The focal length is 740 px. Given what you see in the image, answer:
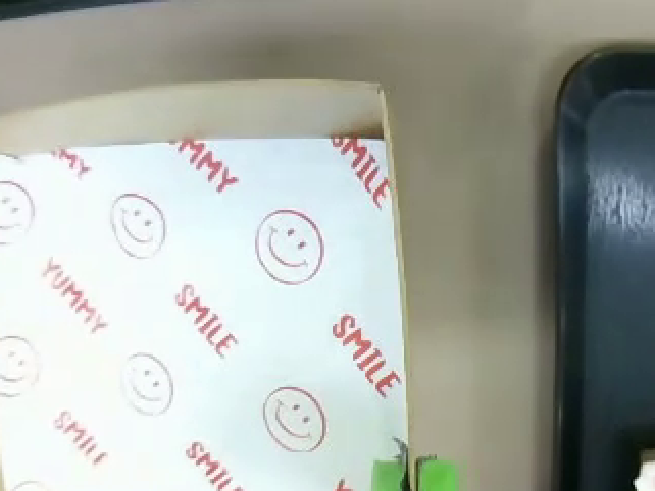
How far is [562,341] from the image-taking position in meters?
0.334

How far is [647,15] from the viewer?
32.5cm

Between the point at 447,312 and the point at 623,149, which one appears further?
the point at 447,312

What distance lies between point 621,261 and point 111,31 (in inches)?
11.19

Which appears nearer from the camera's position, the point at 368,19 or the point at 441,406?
the point at 368,19

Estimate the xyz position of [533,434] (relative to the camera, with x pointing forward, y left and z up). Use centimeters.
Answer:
(37.3, -10.9, -10.0)

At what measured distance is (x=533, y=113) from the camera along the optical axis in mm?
343

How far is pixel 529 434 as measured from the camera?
0.374 meters

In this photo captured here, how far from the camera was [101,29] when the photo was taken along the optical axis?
36.6cm

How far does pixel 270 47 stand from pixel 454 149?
0.103 m

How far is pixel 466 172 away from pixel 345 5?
10.0 cm

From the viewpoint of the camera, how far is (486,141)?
1.143 feet

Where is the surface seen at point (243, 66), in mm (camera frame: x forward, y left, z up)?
(359, 42, 89)

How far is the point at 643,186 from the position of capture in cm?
33.6

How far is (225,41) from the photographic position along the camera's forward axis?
0.358m

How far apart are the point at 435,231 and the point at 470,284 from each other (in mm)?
32

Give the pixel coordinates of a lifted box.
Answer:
(174, 349)
